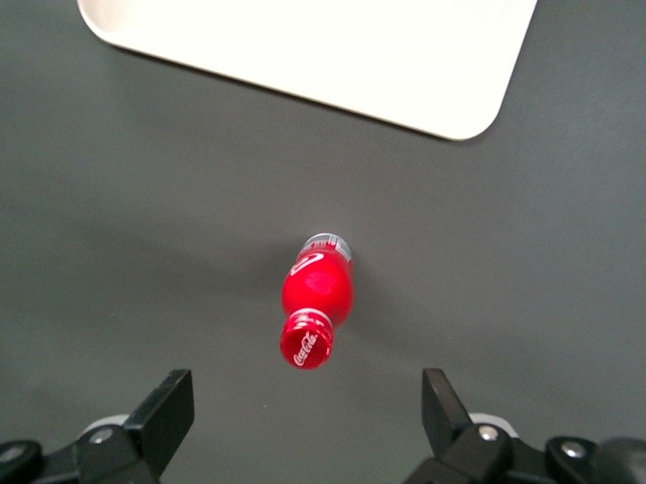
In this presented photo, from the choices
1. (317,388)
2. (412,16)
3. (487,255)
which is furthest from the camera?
(317,388)

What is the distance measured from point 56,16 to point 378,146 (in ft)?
1.023

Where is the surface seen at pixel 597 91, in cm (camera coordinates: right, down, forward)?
(24.4, -13.7, 34.8)

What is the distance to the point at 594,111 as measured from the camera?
0.352m

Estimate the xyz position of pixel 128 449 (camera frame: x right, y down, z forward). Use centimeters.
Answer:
(-5.0, 5.2, 9.7)

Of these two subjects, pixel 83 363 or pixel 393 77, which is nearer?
pixel 393 77

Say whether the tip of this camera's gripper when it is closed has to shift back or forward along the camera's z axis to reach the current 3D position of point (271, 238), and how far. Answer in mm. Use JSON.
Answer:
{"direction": "forward", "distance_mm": 227}

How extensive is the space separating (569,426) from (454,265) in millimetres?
225

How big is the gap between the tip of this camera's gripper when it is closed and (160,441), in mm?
56

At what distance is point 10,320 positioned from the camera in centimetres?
40.5

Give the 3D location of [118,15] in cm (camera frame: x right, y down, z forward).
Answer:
(-18.6, -20.3, 34.3)

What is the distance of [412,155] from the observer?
0.363 metres

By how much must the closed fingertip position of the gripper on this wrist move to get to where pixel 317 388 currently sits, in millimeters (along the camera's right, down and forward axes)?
(-1, 102, 258)

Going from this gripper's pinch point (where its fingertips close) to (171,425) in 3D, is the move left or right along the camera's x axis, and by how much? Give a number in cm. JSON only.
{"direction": "left", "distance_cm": 4.0}

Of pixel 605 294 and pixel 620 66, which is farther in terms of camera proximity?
pixel 605 294

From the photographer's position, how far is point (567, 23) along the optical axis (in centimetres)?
33.8

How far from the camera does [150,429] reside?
0.110 m

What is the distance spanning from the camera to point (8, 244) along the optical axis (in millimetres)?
389

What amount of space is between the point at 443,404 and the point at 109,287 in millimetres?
384

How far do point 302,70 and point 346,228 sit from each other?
151mm

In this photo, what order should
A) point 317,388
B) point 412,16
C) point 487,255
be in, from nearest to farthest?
point 412,16 < point 487,255 < point 317,388

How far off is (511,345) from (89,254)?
0.440 metres

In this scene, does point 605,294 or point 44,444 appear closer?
point 605,294

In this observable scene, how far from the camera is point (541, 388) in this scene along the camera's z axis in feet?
1.337

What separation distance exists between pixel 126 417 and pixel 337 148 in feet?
0.970

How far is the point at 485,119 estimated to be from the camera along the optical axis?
35.4cm

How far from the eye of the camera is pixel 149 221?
381mm
